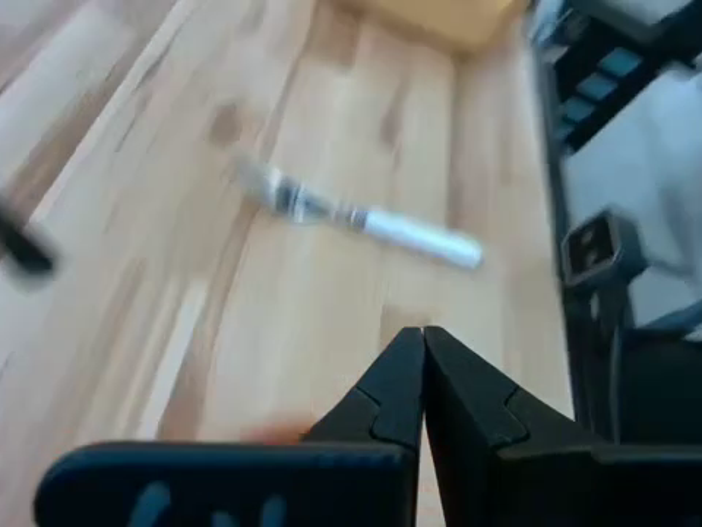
The surface at (294, 359) has a depth from the camera of 24.2 cm.
Given the surface at (651, 173) and the surface at (464, 362), the farther one from the lens is the surface at (651, 173).
Checking the surface at (2, 403) against the surface at (625, 296), the farther from the camera turns out to be the surface at (625, 296).
Of the surface at (625, 375) and the surface at (106, 366), the one sitting further away is the surface at (625, 375).
A straight line from the surface at (294, 359) to the surface at (464, 362) would be 16.9 cm long.
